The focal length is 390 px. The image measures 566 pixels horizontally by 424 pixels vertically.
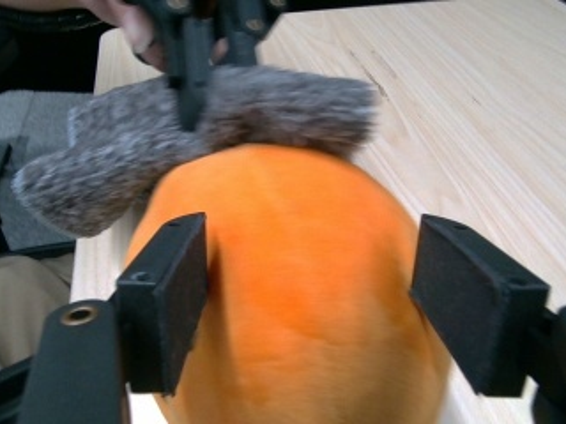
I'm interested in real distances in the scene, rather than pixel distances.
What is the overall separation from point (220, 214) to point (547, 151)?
0.994 ft

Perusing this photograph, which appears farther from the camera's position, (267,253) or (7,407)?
(267,253)

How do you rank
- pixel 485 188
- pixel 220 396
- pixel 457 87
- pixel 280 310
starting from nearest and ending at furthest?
pixel 220 396 < pixel 280 310 < pixel 485 188 < pixel 457 87

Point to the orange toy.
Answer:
(298, 292)

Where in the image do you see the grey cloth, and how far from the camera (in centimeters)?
(167, 143), 14.0 centimeters

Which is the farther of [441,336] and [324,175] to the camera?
[324,175]

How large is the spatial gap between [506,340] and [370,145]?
0.254 metres

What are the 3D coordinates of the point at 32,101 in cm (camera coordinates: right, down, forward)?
(-96.9, -42.8, 145.6)

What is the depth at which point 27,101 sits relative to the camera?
4.774 ft

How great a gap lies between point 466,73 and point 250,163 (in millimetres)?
348

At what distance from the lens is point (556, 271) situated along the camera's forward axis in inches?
9.35

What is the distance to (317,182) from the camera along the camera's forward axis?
13.1 cm

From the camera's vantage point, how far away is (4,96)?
147.6cm

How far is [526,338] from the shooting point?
71 mm

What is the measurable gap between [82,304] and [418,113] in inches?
13.16

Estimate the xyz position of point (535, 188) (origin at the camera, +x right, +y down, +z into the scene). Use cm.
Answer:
(18.5, -1.8, 28.5)

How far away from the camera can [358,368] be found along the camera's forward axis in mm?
90

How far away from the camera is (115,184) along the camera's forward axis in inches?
5.62

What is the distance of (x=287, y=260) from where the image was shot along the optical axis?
12.0cm
